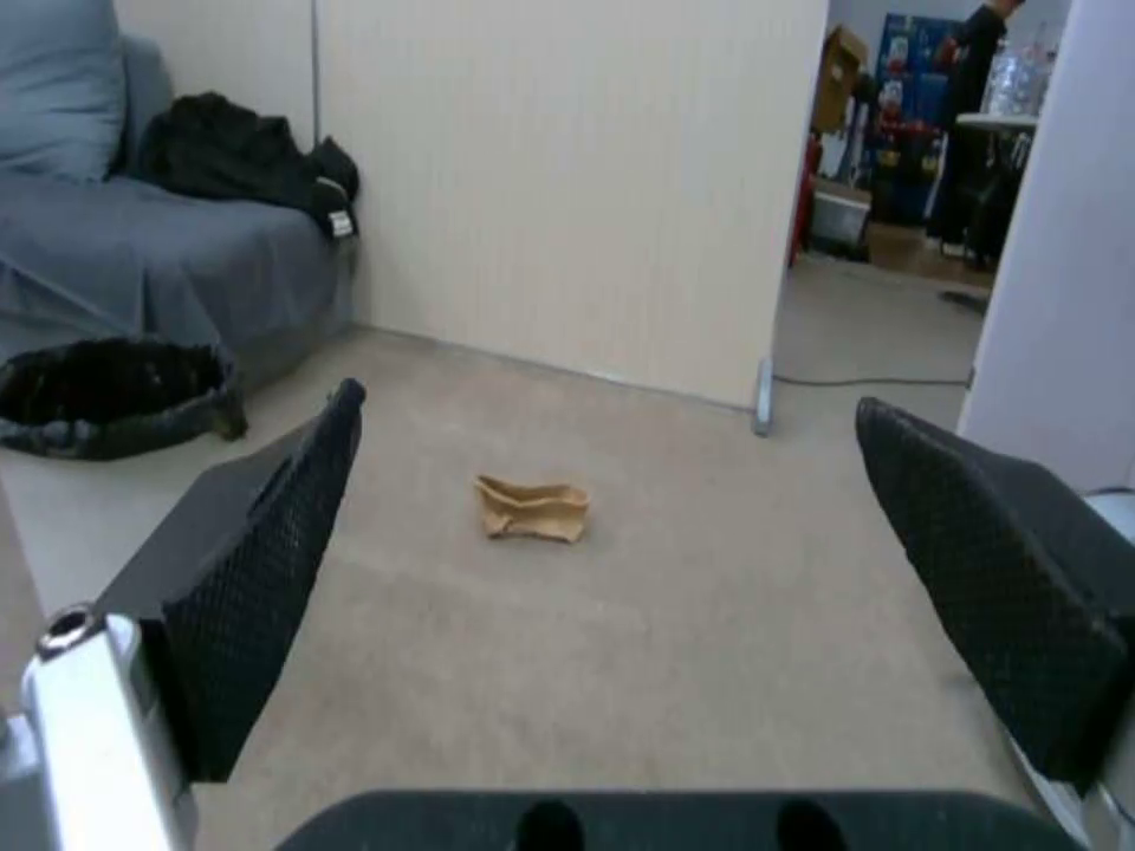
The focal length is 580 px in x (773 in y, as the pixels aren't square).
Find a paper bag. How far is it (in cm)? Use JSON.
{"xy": [533, 510], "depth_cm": 98.4}
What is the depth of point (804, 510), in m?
1.179
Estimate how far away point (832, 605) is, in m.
0.935
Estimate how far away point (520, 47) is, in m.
1.484
